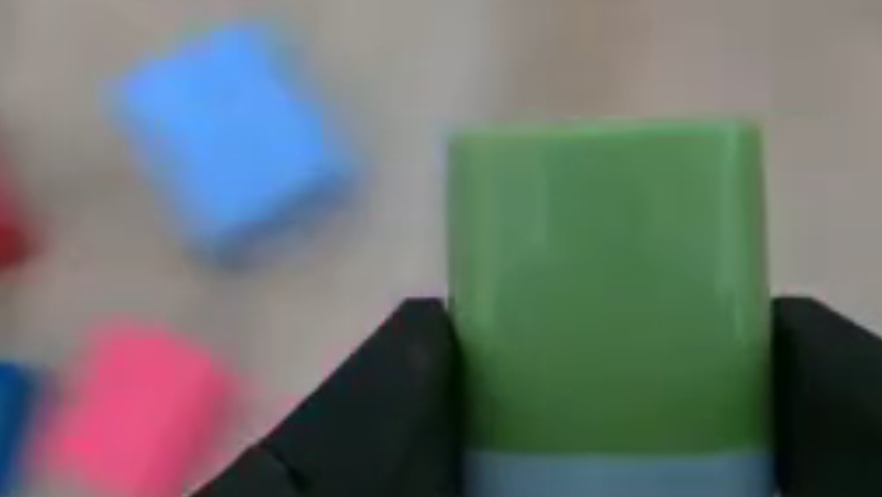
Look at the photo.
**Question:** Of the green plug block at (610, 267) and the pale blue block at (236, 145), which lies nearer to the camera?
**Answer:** the green plug block

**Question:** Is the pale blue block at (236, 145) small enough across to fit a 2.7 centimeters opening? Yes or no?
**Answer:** no

